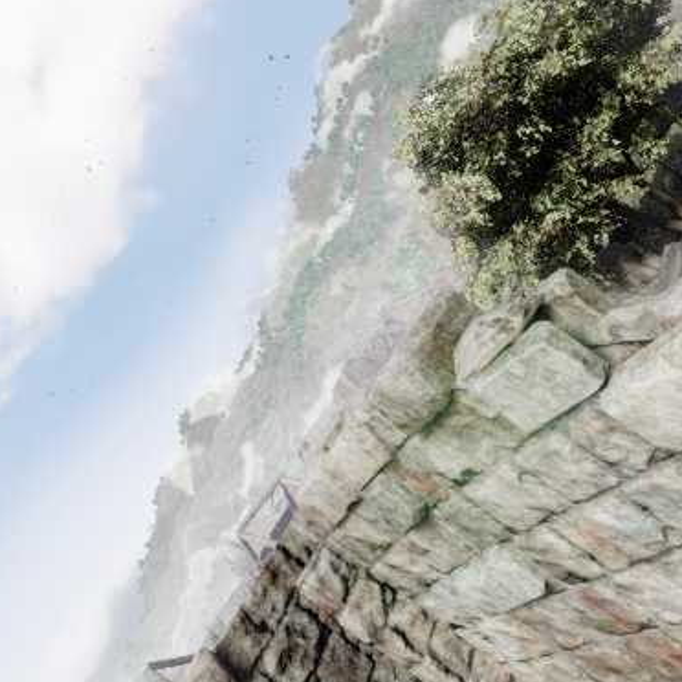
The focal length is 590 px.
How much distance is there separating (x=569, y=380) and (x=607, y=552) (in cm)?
130

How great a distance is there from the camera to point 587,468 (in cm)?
315

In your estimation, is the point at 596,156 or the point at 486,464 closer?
the point at 486,464

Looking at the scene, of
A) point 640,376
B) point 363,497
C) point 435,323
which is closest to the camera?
point 640,376

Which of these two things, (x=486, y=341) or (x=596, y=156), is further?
(x=596, y=156)

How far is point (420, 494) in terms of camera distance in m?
4.08

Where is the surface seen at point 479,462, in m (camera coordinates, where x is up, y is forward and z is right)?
(-0.69, 3.56, 0.80)

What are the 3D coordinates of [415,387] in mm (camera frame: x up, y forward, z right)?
(-237, 3262, 398)

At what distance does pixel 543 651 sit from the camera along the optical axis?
456 cm

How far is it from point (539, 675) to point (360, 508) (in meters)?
1.86

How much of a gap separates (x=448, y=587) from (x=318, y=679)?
4.21 ft

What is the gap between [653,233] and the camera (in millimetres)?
18958

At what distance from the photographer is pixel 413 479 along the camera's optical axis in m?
4.02

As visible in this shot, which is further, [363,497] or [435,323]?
[363,497]

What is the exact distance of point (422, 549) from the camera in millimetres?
4515

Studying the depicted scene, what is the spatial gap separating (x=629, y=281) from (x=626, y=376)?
11.7 metres

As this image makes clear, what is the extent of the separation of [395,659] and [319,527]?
1211 mm

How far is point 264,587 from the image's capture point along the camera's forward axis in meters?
5.12

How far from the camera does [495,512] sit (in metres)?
3.78

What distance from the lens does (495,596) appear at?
416 cm

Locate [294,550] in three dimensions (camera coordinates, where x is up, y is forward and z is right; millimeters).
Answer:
(-1825, 5380, -425)

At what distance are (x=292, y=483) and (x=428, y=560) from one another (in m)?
38.8

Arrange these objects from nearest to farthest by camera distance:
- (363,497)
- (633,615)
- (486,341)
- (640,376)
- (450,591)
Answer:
1. (640,376)
2. (486,341)
3. (633,615)
4. (363,497)
5. (450,591)
